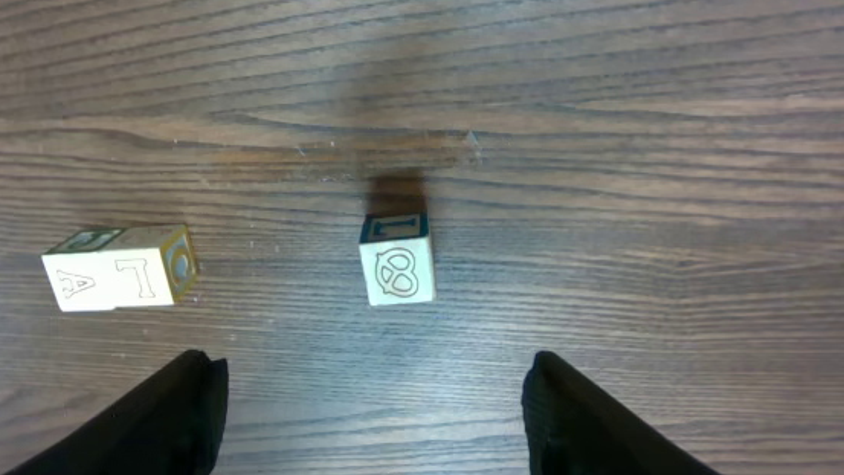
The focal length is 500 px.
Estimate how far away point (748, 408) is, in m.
0.245
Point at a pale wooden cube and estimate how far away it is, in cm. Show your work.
Pixel: (116, 266)
Opposite edges: (47, 273), (193, 262)
Size in pixels = √((193 − 47)² + (273 − 262)²) = 146 px
Physical size ≈ 6.6 cm
Distance = focal length × physical size / size in pixels = 500 × 6.6 / 146 = 22.6 cm
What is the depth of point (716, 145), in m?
0.204
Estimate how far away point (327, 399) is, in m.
0.275
